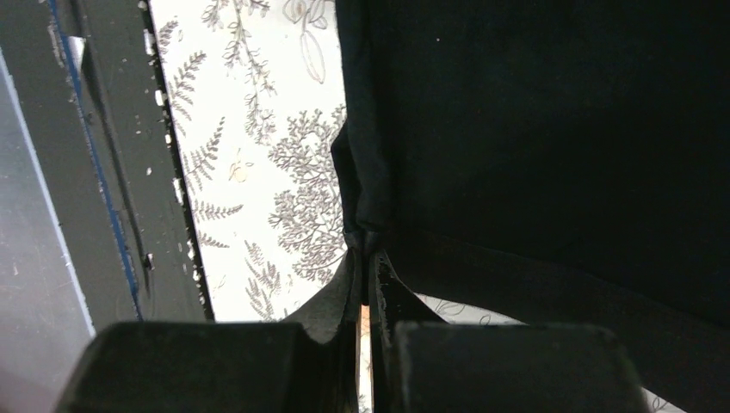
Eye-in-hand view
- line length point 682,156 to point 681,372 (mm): 78
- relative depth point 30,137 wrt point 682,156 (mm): 125
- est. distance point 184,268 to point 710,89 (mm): 244
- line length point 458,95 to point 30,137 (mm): 268
